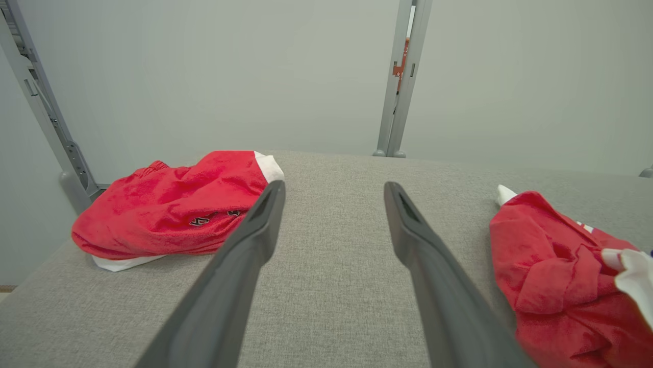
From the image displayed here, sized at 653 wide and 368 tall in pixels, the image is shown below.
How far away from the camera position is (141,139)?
2.507 feet

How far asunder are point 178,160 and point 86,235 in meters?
0.645

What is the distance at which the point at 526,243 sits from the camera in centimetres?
20.1

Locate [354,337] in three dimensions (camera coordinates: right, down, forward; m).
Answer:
(0.021, 0.121, 0.185)

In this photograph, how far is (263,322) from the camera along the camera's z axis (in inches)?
7.51

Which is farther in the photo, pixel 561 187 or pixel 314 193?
pixel 561 187

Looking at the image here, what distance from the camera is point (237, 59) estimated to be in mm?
653

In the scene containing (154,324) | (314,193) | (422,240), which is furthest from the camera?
(314,193)

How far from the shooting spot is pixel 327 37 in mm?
628

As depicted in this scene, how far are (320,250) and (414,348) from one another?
0.370 ft

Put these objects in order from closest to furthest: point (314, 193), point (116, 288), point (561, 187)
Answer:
point (116, 288) < point (314, 193) < point (561, 187)

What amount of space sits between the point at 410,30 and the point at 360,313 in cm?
66.4

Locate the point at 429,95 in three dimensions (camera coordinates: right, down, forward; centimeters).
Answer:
(29.2, -22.5, 69.8)

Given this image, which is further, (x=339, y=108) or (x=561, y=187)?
(x=339, y=108)

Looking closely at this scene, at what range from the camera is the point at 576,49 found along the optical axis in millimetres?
627

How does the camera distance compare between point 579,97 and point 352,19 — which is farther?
point 579,97

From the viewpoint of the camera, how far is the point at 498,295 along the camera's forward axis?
0.215m

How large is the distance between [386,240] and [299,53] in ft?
1.835

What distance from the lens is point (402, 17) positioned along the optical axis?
605 mm

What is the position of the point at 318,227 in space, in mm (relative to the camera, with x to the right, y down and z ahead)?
(-9, 57, 277)

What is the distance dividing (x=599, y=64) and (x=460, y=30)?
16.68 inches

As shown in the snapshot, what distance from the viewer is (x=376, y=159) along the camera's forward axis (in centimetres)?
44.2

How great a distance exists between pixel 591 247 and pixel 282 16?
0.689m
